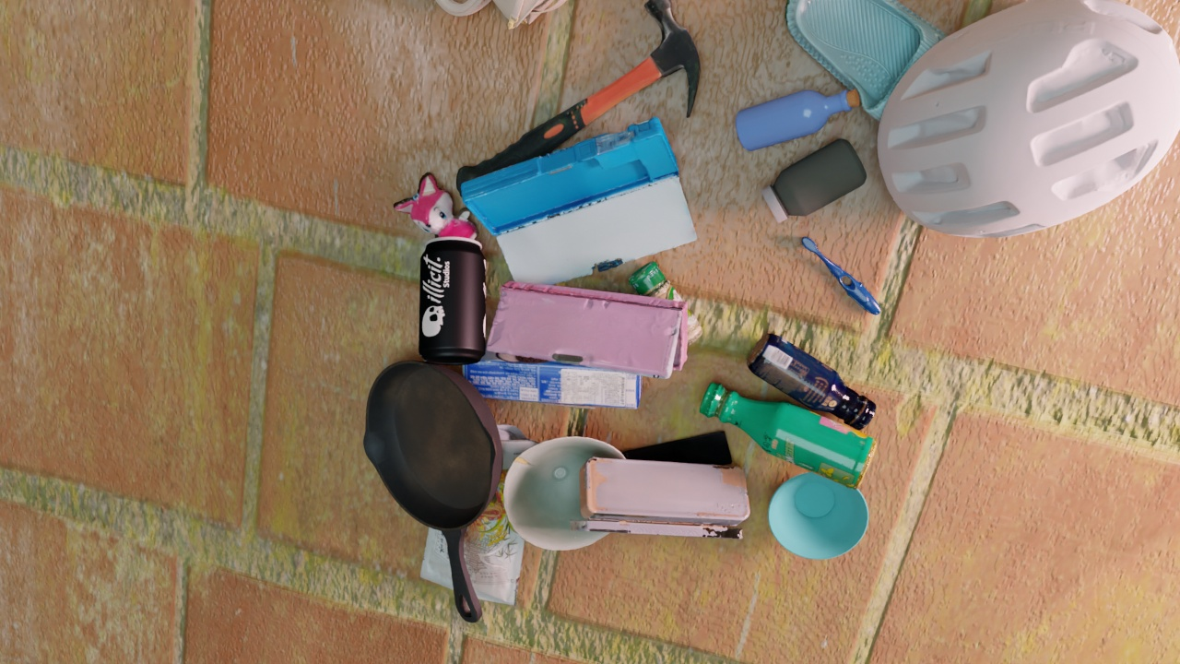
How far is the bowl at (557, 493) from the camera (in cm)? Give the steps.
Edge pixels: (515, 458), (624, 458)
True span across the line of sight: about 14.2 cm
Span in pixels = 624 - 515 = 109 px
Focal length: about 850 px
Distance = focal length * true span / span in pixels = 850 * 14.2 / 109 = 110.7 cm
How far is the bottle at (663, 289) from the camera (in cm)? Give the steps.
Edge pixels: (639, 267), (694, 341)
True span across the line of sight: about 11.3 cm
Span in pixels = sqrt((694 - 639)^2 + (341 - 267)^2) = 92 px
Distance = focal length * true span / span in pixels = 850 * 11.3 / 92 = 104.4 cm
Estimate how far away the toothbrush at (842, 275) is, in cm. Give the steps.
Edge pixels: (801, 241), (881, 312)
True span across the line of sight: about 12.7 cm
Span in pixels = sqrt((881 - 801)^2 + (312 - 241)^2) = 107 px
Distance = focal length * true span / span in pixels = 850 * 12.7 / 107 = 100.9 cm
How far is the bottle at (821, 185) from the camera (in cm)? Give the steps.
Edge pixels: (769, 207), (859, 156)
True span across the line of sight: about 11.7 cm
Span in pixels = sqrt((859 - 769)^2 + (207 - 156)^2) = 103 px
Distance = focal length * true span / span in pixels = 850 * 11.7 / 103 = 96.6 cm
